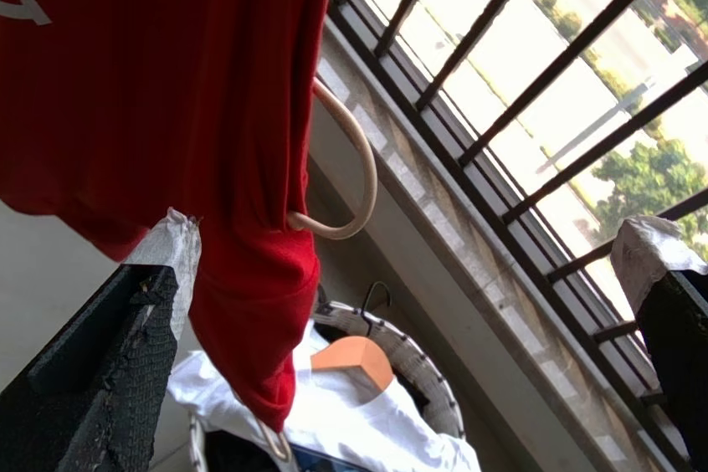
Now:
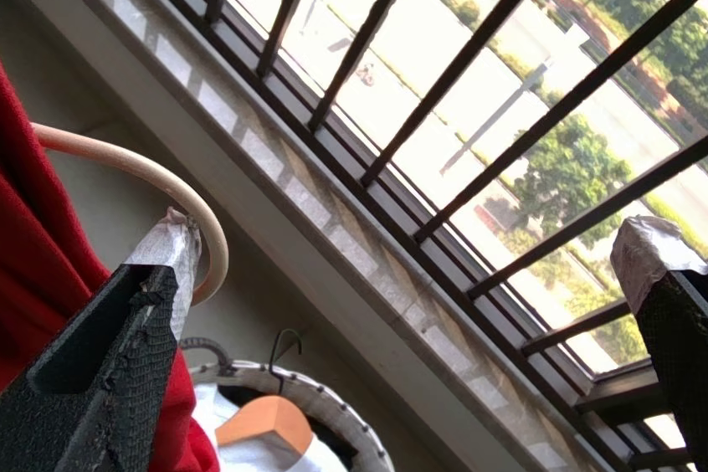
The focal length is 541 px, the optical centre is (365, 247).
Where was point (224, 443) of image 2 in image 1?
[316, 369]
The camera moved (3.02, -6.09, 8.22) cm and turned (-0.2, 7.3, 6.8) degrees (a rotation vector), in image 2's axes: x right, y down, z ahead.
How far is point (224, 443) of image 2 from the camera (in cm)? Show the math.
Match in image 1: (316, 369)
Lens distortion: small
Without the rotation = (316, 369) rotated by (0.2, -7.3, -6.8) degrees = (261, 378)
Shift in y = 378 − 443 = -65 px
Pixels from centre = 378 − 247 = 131 px
Depth = (focal length × move down − pixels from centre × move ahead) / shift = (541 × (-6.09) − 131 × 8.22) / (-65) = (-3294.69 − 1076.82) / (-65) = -4371.51 / (-65) = 67.3 cm
